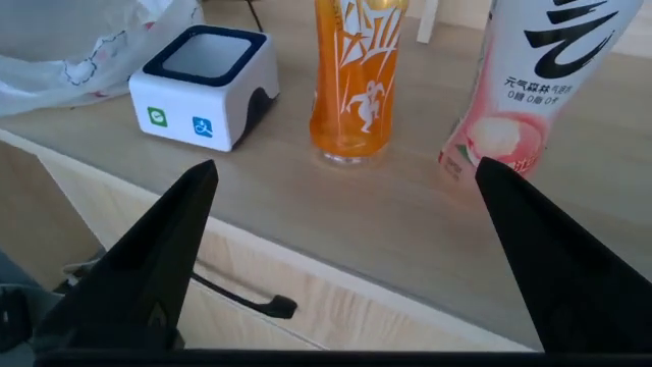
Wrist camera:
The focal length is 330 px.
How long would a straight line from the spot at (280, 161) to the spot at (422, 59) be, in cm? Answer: Roughly 25.8cm in a straight line.
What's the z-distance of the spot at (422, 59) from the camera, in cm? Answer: 42.2cm.
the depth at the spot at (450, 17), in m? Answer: About 0.495m from the camera.
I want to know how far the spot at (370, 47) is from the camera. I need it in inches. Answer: Maybe 8.5in.
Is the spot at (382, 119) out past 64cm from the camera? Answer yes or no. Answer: No.
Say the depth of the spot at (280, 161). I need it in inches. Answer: About 10.9in.
